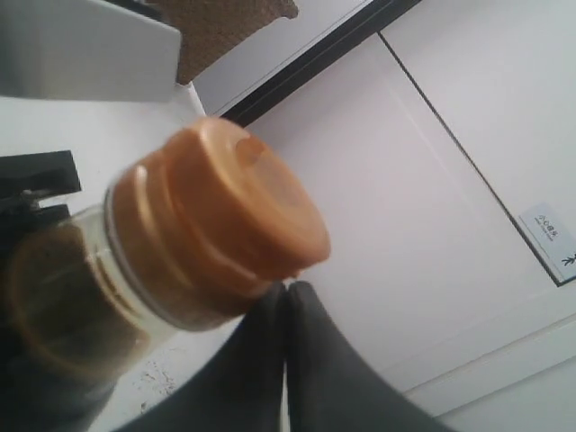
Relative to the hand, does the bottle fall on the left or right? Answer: left
